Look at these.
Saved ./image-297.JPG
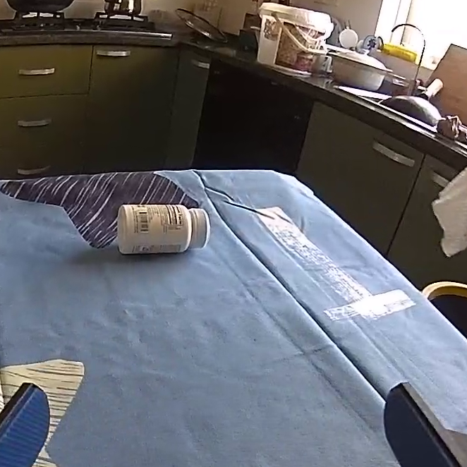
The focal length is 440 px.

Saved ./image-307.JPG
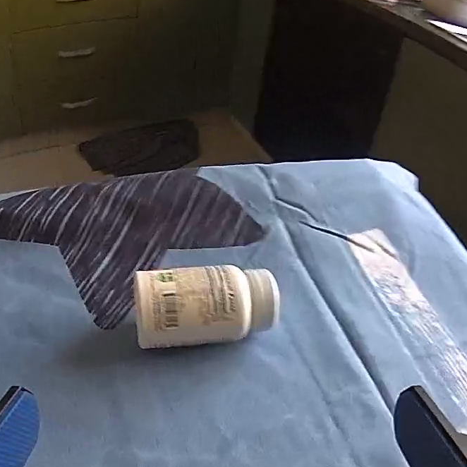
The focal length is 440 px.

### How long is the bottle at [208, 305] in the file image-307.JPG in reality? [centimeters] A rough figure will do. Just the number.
9

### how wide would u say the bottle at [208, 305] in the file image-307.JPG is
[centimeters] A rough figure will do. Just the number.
5

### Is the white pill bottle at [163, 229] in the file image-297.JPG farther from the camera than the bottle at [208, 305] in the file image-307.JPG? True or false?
True

